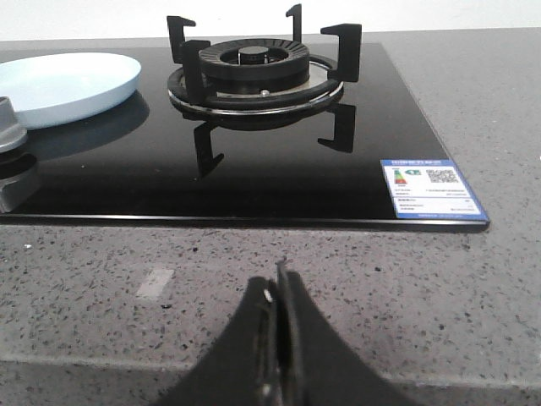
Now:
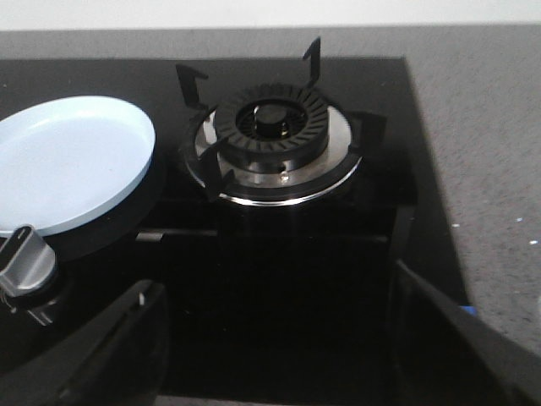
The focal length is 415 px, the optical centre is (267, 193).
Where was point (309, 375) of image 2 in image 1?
[282, 205]
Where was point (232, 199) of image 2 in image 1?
[213, 110]
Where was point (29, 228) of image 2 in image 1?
[5, 98]
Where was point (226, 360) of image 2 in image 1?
[195, 199]
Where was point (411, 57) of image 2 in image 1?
[386, 45]
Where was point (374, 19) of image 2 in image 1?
hidden
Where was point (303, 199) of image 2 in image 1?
[282, 109]
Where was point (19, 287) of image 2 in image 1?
out of view
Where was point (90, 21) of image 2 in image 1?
[93, 31]
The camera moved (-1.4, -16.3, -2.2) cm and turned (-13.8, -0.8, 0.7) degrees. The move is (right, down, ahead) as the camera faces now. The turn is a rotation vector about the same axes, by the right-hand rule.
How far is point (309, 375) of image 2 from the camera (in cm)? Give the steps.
Same point in image 1: (282, 205)
Lens distortion: small
Corrected for the turn = (282, 205) rotated by (13.8, 0.8, -0.7) degrees = (288, 103)
Parallax in y = 103 - 375 = -272 px
Pixels from centre = 103 - 193 = -90 px
Depth = (focal length · move down - pixels from centre · move ahead) / parallax = (415 · (-16.3) - (-90) · (-2.2)) / (-272) = (-6764.5 - 198) / (-272) = -6962.5 / (-272) = 25.6 cm
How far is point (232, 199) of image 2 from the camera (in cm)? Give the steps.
Same point in image 1: (213, 110)
Lens distortion: small
Corrected for the turn = (213, 110) rotated by (13.8, 0.8, -0.7) degrees = (213, -1)
Parallax in y = -1 - 199 = -200 px
Pixels from centre = -1 - 193 = -194 px
Depth = (focal length · move down - pixels from centre · move ahead) / parallax = (415 · (-16.3) - (-194) · (-2.2)) / (-200) = (-6764.5 - 426.8) / (-200) = -7191.3 / (-200) = 36.0 cm
